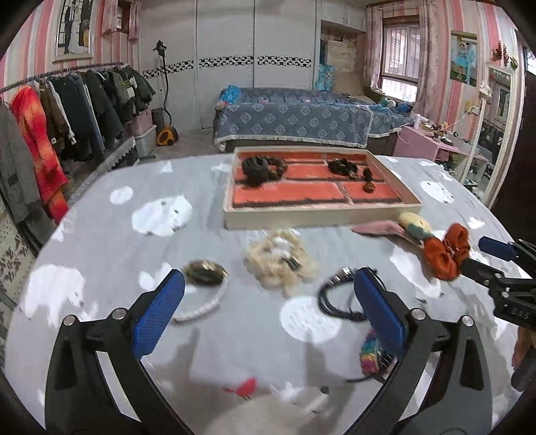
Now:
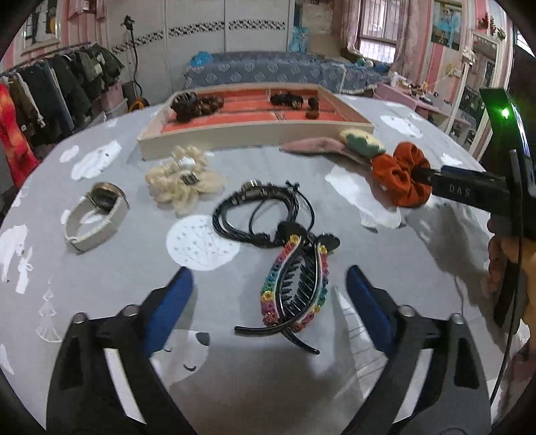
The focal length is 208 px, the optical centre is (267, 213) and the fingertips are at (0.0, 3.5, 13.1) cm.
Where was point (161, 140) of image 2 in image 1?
[249, 214]
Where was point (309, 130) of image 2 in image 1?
[374, 213]
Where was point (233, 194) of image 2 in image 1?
[330, 279]
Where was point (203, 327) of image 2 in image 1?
[324, 382]
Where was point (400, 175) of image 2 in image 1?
[444, 257]
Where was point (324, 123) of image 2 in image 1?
[386, 207]
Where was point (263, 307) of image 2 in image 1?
[364, 364]
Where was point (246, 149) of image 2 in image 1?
[324, 228]
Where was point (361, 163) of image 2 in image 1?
[414, 243]
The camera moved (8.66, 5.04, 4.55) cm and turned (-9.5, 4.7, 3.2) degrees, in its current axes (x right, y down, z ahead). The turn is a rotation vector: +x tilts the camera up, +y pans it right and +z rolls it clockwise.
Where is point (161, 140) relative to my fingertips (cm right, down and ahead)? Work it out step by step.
Same point in image 1: (249, 214)
Lens distortion: too large to triangulate
Estimated depth ≈ 22.5 cm
Right of the camera ≈ -13.3 cm
Down from the camera ≈ -9.1 cm
From the fingertips = (right, down, depth) - fingertips = (-13.3, -9.1, 22.5) - (0.0, 3.5, 13.1) = (-13.3, -12.6, 9.4) cm
Between the fingers? no
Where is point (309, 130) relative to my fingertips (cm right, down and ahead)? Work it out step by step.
Same point in image 1: (374, 213)
Lens distortion: too large to triangulate
Estimated depth ≈ 25.0 cm
Right of the camera ≈ 5.4 cm
Down from the camera ≈ -10.7 cm
From the fingertips = (right, down, depth) - fingertips = (5.4, -10.7, 25.0) - (0.0, 3.5, 13.1) = (5.4, -14.2, 11.9) cm
Between the fingers? no
